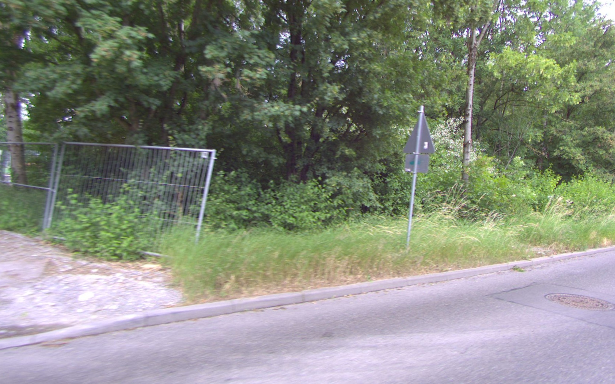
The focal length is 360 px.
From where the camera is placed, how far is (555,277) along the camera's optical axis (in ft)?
21.6

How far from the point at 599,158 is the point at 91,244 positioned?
27916mm

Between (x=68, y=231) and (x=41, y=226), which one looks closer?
(x=68, y=231)

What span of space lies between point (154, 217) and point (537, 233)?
10.1m

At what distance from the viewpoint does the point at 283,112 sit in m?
6.39

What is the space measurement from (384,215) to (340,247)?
13.7ft

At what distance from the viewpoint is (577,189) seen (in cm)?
1466

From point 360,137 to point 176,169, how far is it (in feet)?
14.7

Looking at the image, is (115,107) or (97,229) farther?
(115,107)

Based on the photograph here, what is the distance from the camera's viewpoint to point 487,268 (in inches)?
282

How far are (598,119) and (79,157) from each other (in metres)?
28.9

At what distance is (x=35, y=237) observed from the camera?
673cm

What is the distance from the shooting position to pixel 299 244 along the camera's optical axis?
550cm

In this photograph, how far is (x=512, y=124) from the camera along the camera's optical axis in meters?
24.3

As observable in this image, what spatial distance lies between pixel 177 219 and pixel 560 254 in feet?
29.5

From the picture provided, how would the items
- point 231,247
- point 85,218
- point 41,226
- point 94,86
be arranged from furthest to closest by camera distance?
point 41,226 > point 94,86 > point 85,218 > point 231,247

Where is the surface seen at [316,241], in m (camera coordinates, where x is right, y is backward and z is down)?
(0.15, -5.87, 0.77)

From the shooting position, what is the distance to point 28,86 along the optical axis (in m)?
5.80

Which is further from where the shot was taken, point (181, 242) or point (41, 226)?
point (41, 226)

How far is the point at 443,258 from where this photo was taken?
6.97 meters

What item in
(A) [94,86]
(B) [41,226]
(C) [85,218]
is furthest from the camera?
(B) [41,226]

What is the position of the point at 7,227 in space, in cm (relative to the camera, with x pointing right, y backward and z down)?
(-581, -700, 67)

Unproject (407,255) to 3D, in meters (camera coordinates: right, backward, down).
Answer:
(1.79, -6.42, 1.09)
